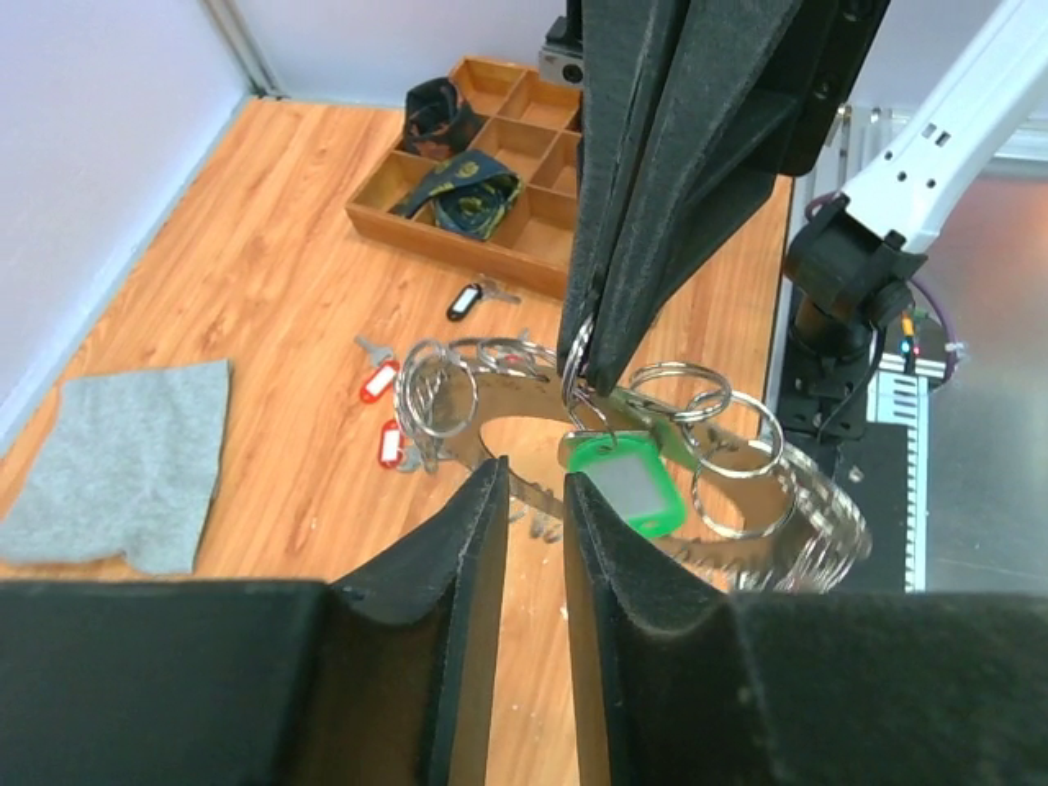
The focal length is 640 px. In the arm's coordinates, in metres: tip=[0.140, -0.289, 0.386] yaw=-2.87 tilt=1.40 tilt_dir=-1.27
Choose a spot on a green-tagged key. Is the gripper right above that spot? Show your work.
Green-tagged key: pixel (627, 470)
Where the gripper would land: (610, 677)
Error right in the picture ≈ 0.022 m
Error up in the picture ≈ 0.004 m
Picture right, in the arm's axes = (cos(yaw), sin(yaw)) = (cos(-2.87), sin(-2.87)) = (-0.963, -0.268)
Picture up, in the arm's axes = (-sin(yaw), cos(yaw)) = (0.268, -0.963)
Move = error right · picture right + error up · picture up = 0.022 · (-0.963, -0.268) + 0.004 · (0.268, -0.963) = (-0.020, -0.010) m
New position = tip + move = (0.140, -0.289) + (-0.020, -0.010) = (0.120, -0.299) m
Length of the move = √((-0.020)² + (-0.010)²) = 0.022 m
Lined up (within 0.02 m)? 0.022 ≥ 0.02, so no
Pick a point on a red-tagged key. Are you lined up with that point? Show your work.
Red-tagged key: pixel (390, 446)
Where the gripper would land: (610, 677)
Error right in the picture ≈ -0.191 m
Error up in the picture ≈ 0.190 m
Picture right, in the arm's axes = (cos(yaw), sin(yaw)) = (cos(-2.87), sin(-2.87)) = (-0.963, -0.268)
Picture up, in the arm's axes = (-sin(yaw), cos(yaw)) = (0.268, -0.963)
Move = error right · picture right + error up · picture up = -0.191 · (-0.963, -0.268) + 0.190 · (0.268, -0.963) = (0.235, -0.132) m
New position = tip + move = (0.140, -0.289) + (0.235, -0.132) = (0.375, -0.421) m
Length of the move = √(0.235² + (-0.132)²) = 0.270 m
Lined up (within 0.02 m)? 0.270 ≥ 0.02, so no
